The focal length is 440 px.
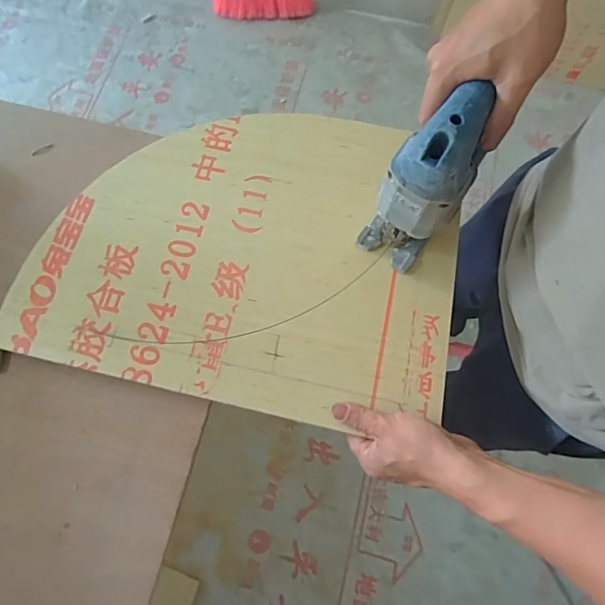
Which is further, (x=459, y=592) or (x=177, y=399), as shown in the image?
(x=459, y=592)

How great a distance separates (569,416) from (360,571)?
904 mm

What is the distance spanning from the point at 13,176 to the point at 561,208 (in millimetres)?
618

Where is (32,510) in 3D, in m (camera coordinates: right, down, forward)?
(-0.286, 0.217, 0.463)

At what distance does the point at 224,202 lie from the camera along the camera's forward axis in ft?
1.723

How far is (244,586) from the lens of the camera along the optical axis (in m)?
1.144

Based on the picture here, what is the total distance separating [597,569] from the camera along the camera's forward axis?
0.313 metres

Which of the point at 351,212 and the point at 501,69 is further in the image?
the point at 351,212

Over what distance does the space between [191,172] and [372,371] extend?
0.323 m

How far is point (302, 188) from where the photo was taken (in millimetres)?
535

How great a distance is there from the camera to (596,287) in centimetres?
30.9

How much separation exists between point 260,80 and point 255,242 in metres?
1.178

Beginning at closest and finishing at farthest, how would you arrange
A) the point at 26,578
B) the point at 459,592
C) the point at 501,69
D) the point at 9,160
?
the point at 501,69, the point at 26,578, the point at 9,160, the point at 459,592

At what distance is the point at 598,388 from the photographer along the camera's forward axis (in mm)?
355

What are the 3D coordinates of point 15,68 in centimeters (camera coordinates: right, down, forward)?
(-100.6, -82.1, 140.8)

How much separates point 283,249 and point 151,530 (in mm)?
328

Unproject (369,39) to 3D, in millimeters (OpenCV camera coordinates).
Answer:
(233, -928, 1480)

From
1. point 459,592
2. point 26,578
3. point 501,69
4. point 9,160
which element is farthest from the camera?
point 459,592

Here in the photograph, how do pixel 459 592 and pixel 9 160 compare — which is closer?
pixel 9 160

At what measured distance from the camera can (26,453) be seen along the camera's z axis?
0.476m

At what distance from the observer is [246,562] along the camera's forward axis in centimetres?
115.0

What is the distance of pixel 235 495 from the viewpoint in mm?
1174

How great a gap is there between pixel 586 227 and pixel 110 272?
1.520ft
